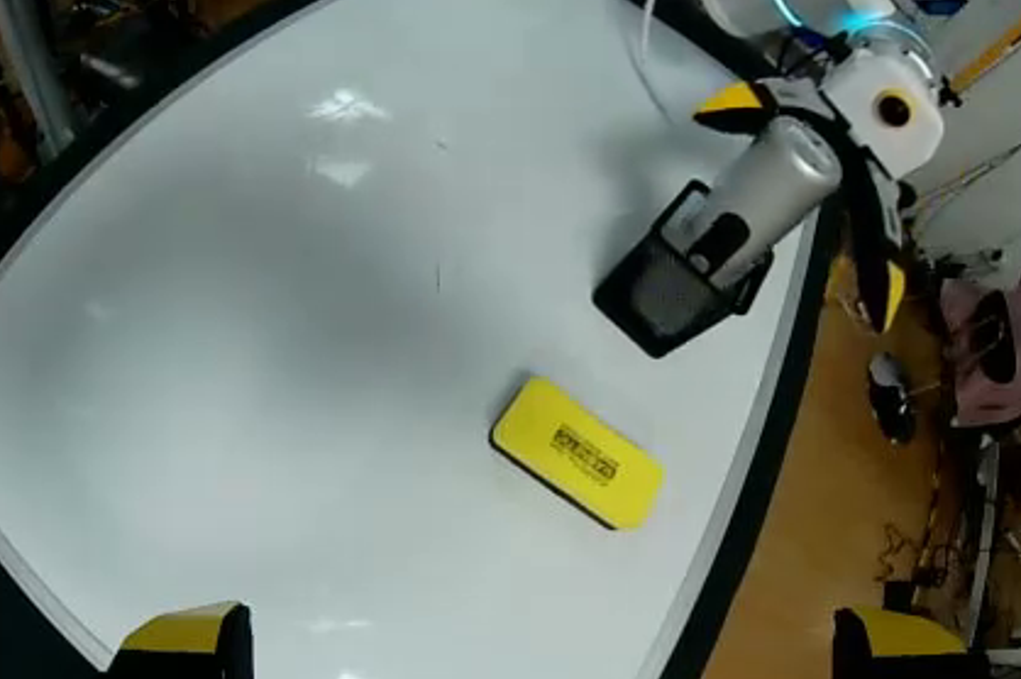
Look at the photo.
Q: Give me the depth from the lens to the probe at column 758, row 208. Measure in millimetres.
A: 261 millimetres
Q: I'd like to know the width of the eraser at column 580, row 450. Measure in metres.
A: 0.054 metres
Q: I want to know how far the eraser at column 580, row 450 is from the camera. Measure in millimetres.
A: 313 millimetres
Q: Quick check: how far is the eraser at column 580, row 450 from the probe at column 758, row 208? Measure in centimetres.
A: 17.9 centimetres
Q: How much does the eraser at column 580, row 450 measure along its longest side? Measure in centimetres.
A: 11.4 centimetres
